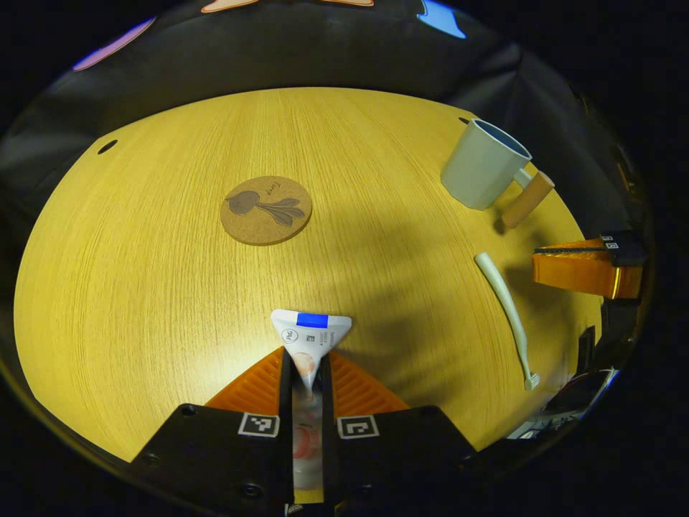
Depth to point x=432, y=113, please.
0.431m.
0.5m: is point x=428, y=136 farther than that from the camera?
No.
Is the distance from the camera to point x=225, y=97 greater than the distance to point x=476, y=250?
Yes.
I need to know: is point x=478, y=126 over 0.3m from the camera?
No.
Distance of point x=225, y=97 relative to point x=129, y=172?
0.316m.
So how far is point x=478, y=126 from point x=476, y=250?
0.143m.
is the camera less than 0.1m away from point x=129, y=172
No.
Need depth of point x=499, y=328 from the camera.
0.170m.
